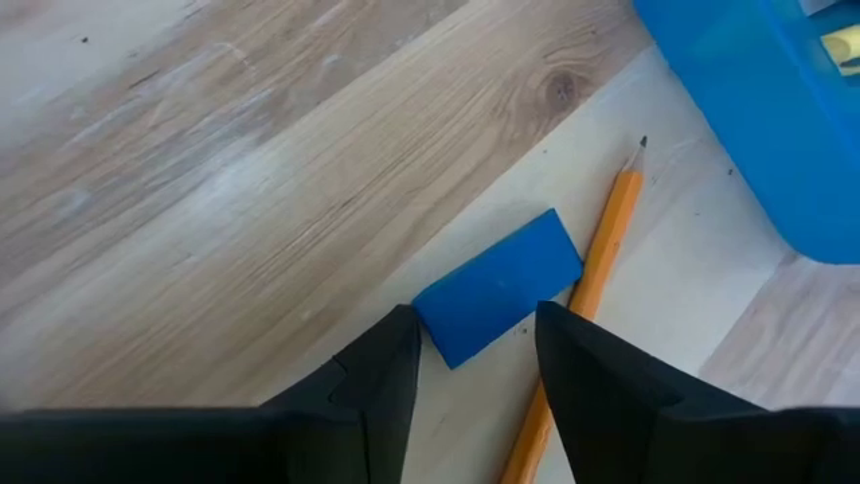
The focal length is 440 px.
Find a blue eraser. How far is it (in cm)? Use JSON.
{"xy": [473, 304], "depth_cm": 10.8}
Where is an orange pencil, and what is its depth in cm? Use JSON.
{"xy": [532, 437], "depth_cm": 11.3}
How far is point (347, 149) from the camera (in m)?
0.107
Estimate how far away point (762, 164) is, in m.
0.133
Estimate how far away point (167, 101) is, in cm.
9.6
